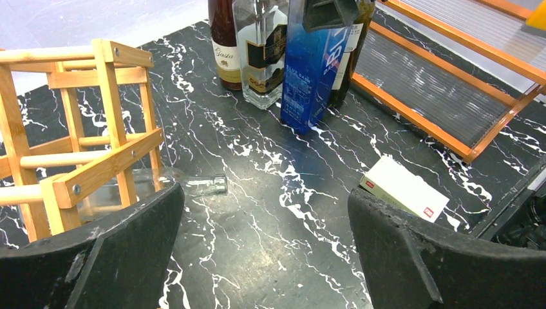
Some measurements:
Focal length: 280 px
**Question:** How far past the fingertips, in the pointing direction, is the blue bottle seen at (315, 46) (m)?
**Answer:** 0.244

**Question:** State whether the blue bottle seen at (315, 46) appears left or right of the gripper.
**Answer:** right

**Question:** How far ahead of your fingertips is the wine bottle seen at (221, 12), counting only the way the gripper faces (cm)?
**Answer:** 35.7

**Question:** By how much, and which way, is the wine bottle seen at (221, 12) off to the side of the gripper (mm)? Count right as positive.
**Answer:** -69

